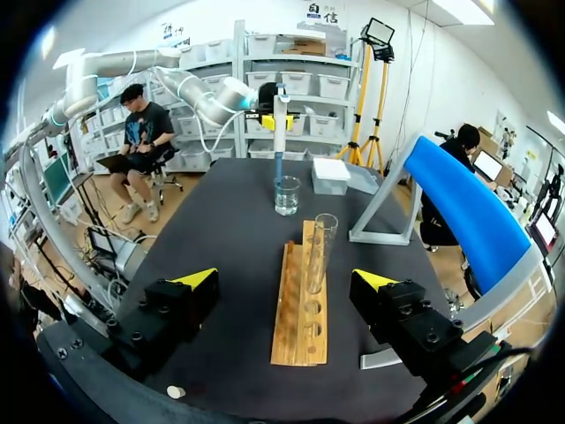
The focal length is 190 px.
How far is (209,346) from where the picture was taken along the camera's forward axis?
21.4 cm

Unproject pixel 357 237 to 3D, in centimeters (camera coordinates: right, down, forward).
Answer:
(16.6, 7.2, 40.5)

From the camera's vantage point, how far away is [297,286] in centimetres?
30.3

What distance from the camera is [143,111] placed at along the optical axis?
109.9 cm

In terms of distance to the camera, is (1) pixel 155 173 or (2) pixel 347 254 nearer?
(2) pixel 347 254

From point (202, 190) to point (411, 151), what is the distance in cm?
57.7

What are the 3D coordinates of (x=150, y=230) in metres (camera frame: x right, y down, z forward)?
(-1.247, 0.229, 1.374)

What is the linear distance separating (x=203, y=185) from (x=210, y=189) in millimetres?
45

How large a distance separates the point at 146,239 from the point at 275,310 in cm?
157.0

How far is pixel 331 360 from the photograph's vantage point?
0.205 metres

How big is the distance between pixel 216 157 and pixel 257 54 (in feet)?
4.012

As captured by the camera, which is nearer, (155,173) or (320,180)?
(320,180)

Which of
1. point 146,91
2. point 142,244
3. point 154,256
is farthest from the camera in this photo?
point 146,91

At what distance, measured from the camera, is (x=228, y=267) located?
34.7cm

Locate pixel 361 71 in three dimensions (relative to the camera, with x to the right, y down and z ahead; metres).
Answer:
(0.683, -1.215, 1.266)

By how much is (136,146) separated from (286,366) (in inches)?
72.58

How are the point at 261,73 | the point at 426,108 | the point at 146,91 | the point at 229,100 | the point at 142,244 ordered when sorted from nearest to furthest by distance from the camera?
the point at 229,100
the point at 142,244
the point at 261,73
the point at 146,91
the point at 426,108

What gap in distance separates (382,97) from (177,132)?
2.313m

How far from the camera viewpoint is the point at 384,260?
0.362 metres

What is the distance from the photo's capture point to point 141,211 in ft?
5.179

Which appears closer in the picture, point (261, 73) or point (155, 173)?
point (261, 73)

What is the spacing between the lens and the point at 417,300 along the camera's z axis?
0.062 meters

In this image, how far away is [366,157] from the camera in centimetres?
221.5
